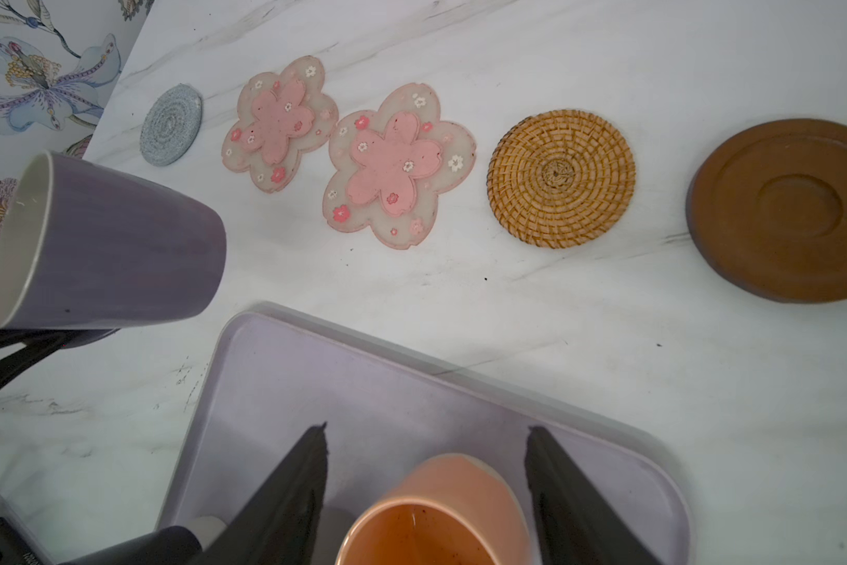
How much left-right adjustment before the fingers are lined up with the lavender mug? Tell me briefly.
Close to 6.2 in left.
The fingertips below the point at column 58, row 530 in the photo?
No.
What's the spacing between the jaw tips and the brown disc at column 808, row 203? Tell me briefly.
Around 10.8 in, I'd say.
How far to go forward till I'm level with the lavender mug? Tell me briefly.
Approximately 3.6 in.
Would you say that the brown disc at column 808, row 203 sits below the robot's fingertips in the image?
No.
